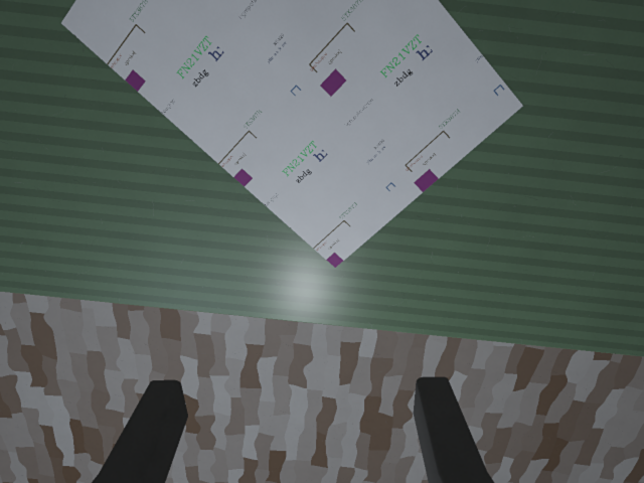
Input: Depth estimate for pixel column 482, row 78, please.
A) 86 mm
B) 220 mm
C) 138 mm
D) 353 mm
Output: D)
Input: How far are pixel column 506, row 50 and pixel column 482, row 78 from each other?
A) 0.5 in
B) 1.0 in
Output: B)
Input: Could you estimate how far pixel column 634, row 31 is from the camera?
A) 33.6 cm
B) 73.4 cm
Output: A)
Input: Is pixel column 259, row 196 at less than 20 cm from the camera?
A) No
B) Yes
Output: A)
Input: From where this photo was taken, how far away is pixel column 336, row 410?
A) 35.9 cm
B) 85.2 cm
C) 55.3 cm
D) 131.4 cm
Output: D)
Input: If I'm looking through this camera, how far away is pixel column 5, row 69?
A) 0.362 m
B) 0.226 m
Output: A)
